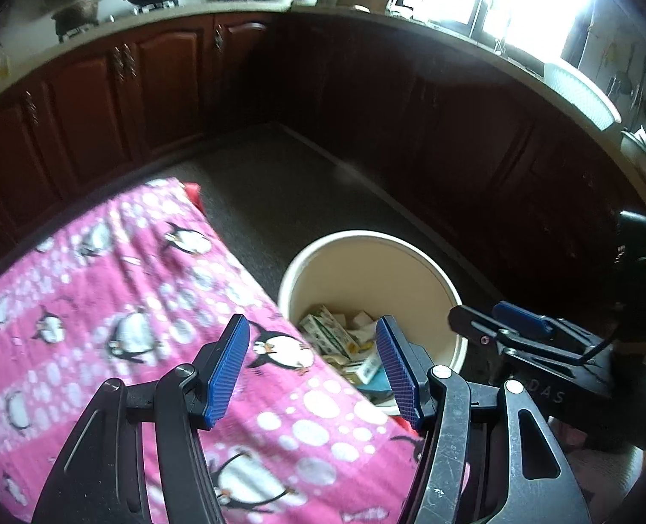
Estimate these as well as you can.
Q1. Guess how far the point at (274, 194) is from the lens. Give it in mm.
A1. 1086

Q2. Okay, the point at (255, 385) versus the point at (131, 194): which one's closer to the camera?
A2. point at (255, 385)

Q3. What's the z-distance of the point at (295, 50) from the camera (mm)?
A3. 989

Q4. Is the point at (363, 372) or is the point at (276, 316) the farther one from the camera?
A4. point at (363, 372)

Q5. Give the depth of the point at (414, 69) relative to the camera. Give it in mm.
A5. 697

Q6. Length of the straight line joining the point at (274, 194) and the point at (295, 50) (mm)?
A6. 770

